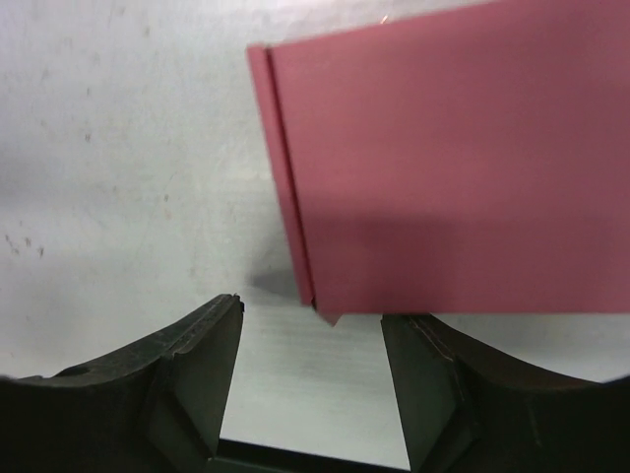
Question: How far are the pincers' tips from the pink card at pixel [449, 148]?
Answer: Around 3.0 inches

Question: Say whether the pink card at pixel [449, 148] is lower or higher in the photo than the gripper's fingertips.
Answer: Higher

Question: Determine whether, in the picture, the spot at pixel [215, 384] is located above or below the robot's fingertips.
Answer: Below

